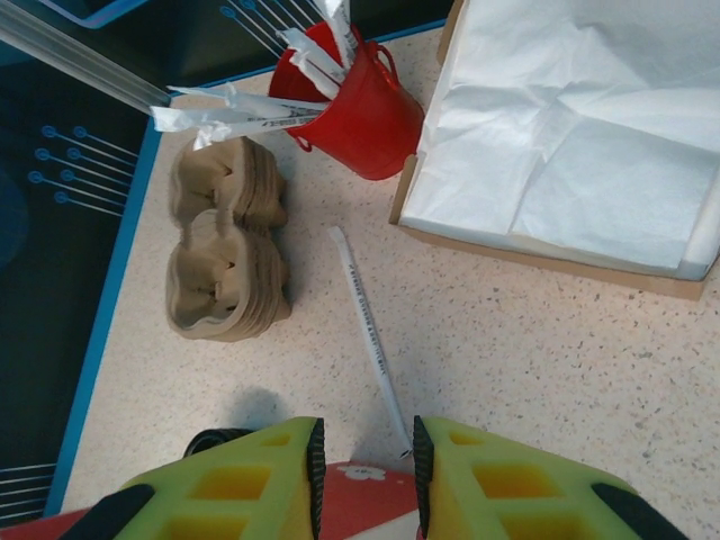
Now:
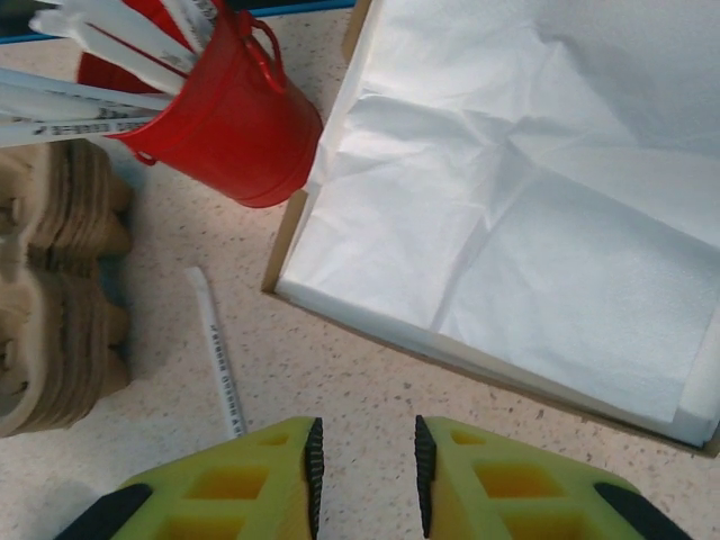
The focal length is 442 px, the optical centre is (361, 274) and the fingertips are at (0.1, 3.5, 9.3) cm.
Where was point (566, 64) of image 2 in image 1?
[596, 42]
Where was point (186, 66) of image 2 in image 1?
[341, 79]
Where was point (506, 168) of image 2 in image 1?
[556, 119]
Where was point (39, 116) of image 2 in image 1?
[263, 116]
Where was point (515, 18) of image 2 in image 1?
[559, 16]
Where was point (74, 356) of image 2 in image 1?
[263, 283]
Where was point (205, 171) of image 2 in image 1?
[346, 153]
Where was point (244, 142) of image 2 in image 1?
[372, 128]
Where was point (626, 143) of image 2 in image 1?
[642, 88]
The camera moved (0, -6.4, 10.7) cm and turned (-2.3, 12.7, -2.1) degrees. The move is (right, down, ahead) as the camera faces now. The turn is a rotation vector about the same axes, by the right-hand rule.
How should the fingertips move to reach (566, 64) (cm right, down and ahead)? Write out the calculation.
Same point in image 1: (596, 42)
Lens distortion: small
Without the rotation = (596, 42) rotated by (2.3, -12.7, 2.1) degrees = (493, 47)
Parallax in x = 493 - 566 = -73 px
Pixels from centre = 493 - 361 = 132 px
Depth = (focal length × move right - pixels from centre × move ahead) / parallax = (442 × 0 - 132 × 10.7) / (-73) = (0 - 1412.4) / (-73) = -1412.4 / (-73) = 19.3 cm
Right of the camera ≈ 9.1 cm
Down from the camera ≈ -9.3 cm
From the fingertips = (right, down, depth) - fingertips = (9.1, -9.3, 19.3) - (0.1, 3.5, 9.3) = (9.0, -12.8, 10.0) cm
Would the fingertips close on that exact spot? no
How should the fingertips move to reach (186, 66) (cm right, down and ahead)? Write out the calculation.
Same point in image 1: (341, 79)
Lens distortion: small
Without the rotation = (341, 79) rotated by (2.3, -12.7, 2.1) degrees = (247, 48)
Parallax in x = 247 - 186 = 61 px
Pixels from centre = 247 - 361 = -114 px
Depth = (focal length × move right - pixels from centre × move ahead) / parallax = (442 × 0 - (-114) × 10.7) / 61 = (0 - (-1219.8)) / 61 = 1219.8 / 61 = 20.0 cm
Right of the camera = (x - centre x) × depth / focal length = (186 - 361) × 20.0 / 442 = -7.9 cm
Down from the camera = (y - centre y) × depth / focal length = (66 - 274) × 20.0 / 442 = -9.4 cm
From the fingertips = (right, down, depth) - fingertips = (-7.9, -9.4, 20.0) - (0.1, 3.5, 9.3) = (-8.0, -12.9, 10.7) cm
Would the fingertips close on that exact spot? no
